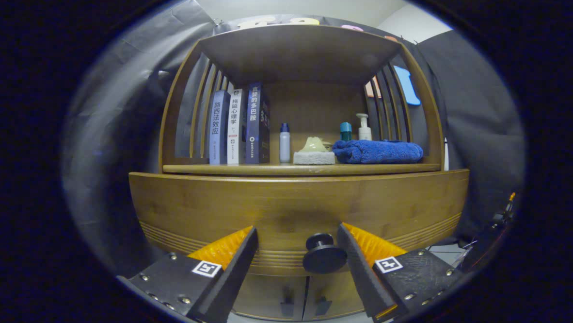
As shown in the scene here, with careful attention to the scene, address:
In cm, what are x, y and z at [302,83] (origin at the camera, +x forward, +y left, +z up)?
(56.6, -6.0, 36.2)

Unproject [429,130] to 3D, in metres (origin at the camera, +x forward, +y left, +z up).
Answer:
(0.230, -0.303, 0.081)

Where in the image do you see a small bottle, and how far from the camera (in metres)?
(284,143), 0.465 metres

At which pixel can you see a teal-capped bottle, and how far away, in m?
[346,131], 0.469 m

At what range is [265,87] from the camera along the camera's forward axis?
0.57 metres

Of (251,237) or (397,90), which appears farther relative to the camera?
(397,90)

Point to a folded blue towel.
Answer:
(377, 151)

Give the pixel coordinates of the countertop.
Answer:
[298,169]

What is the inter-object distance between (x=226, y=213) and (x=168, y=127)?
22.8 cm

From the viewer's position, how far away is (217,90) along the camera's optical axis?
403 millimetres

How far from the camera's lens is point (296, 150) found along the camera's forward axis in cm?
56.0

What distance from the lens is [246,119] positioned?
1.460ft

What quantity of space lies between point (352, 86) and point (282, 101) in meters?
0.31

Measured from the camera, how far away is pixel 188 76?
25.3 centimetres

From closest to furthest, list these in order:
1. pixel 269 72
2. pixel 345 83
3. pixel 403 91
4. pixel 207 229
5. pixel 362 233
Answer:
pixel 362 233 → pixel 207 229 → pixel 403 91 → pixel 269 72 → pixel 345 83

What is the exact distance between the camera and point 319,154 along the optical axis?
0.862 ft

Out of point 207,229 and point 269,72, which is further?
point 269,72

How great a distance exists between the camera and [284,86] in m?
0.57

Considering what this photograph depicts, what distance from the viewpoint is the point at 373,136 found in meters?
0.51

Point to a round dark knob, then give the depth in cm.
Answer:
(324, 255), 10.8 cm

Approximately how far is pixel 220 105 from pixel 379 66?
1.743 ft

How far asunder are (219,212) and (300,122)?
48.7 centimetres
